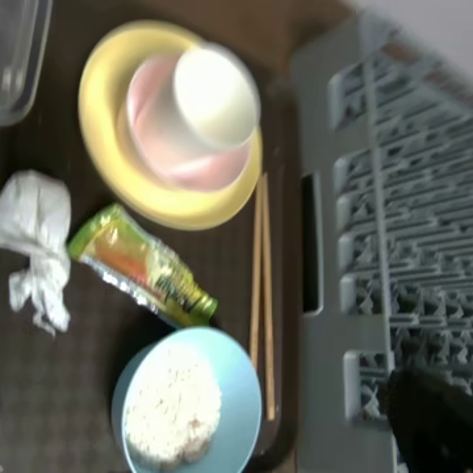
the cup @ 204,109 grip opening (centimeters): 7
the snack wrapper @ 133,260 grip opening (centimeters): 5
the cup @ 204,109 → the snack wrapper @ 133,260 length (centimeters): 13
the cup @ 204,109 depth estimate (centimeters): 31
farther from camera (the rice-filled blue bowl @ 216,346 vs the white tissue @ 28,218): rice-filled blue bowl
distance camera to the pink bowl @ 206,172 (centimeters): 35
